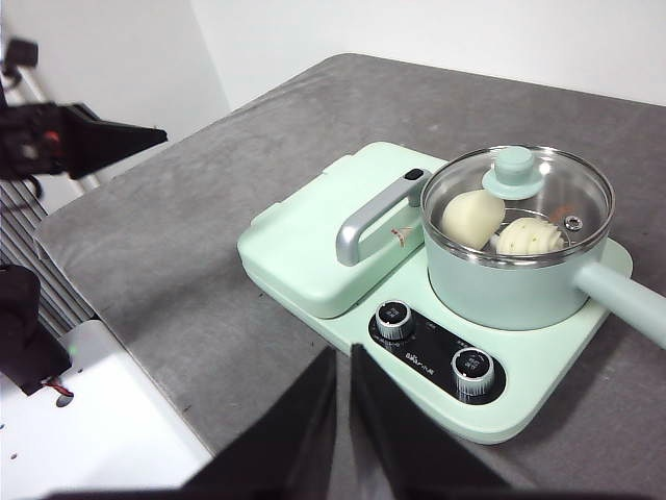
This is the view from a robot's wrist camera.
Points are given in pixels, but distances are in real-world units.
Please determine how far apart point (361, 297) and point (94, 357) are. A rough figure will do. 13 inches
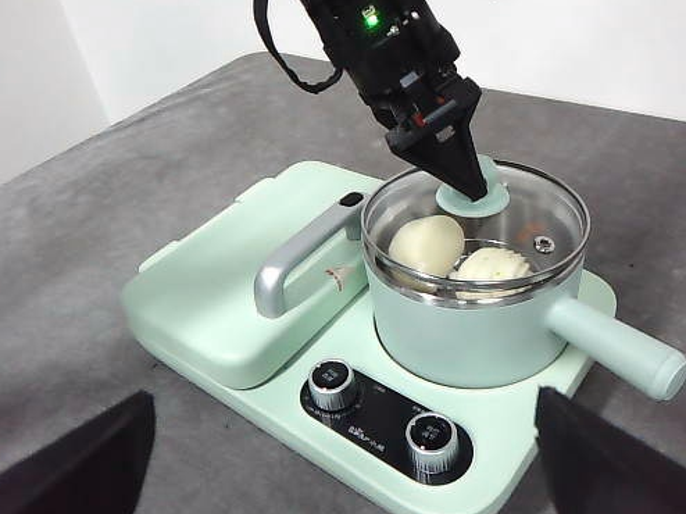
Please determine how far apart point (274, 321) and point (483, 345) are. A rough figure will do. 6 inches
